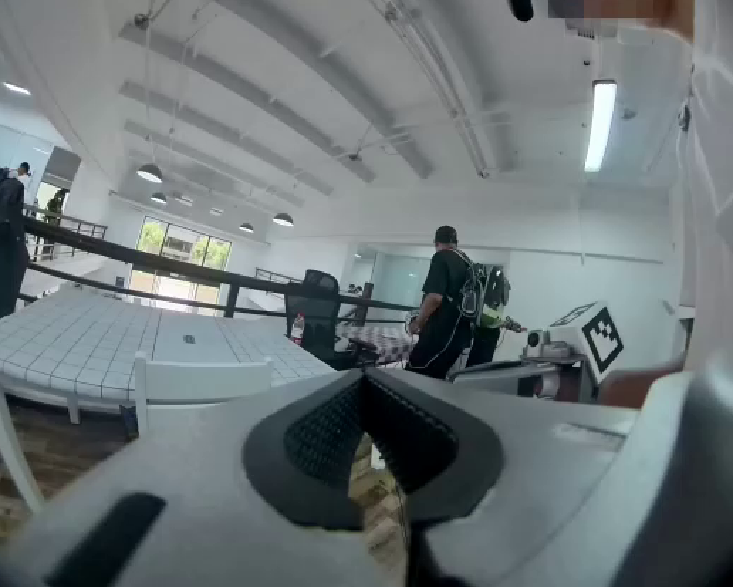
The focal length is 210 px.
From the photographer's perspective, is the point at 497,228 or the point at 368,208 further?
the point at 368,208

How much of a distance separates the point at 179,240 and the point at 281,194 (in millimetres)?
3237

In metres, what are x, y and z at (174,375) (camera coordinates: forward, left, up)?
(0.430, 0.488, -0.228)

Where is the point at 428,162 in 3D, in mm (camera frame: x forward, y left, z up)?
(3506, -1184, 2419)

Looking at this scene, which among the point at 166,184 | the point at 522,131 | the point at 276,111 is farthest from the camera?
the point at 166,184

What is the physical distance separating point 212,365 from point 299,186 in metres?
5.74

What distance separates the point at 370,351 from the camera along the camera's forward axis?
1656 millimetres

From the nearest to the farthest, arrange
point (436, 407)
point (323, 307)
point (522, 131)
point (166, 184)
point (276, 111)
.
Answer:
point (436, 407), point (323, 307), point (522, 131), point (276, 111), point (166, 184)

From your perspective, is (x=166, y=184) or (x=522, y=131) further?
(x=166, y=184)

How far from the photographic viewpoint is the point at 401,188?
424.1 cm

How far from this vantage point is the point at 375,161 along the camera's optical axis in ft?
12.37

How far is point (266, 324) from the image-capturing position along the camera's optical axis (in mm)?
1361

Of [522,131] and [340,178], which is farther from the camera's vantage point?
[340,178]

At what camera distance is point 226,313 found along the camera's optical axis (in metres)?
1.29

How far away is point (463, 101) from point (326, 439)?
10.076ft

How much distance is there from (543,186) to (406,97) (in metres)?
2.59

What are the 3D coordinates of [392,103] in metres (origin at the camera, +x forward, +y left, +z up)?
(2.366, -0.405, 2.696)

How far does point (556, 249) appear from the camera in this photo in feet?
8.44

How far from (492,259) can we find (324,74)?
362.2 cm

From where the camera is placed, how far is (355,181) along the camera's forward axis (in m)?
4.67

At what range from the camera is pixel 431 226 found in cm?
380.9

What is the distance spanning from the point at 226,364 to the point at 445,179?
439.7 centimetres

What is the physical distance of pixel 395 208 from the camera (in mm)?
4285
